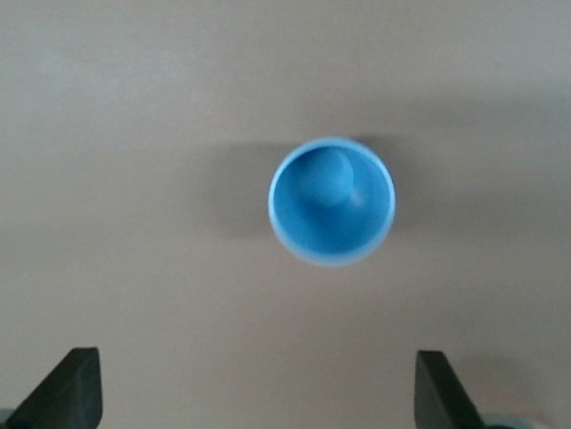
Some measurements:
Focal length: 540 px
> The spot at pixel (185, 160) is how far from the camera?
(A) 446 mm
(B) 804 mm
A
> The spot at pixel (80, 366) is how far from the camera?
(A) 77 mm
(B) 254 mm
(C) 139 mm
C
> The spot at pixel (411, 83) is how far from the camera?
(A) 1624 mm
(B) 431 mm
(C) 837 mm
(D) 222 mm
B
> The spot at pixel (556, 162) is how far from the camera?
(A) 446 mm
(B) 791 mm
A
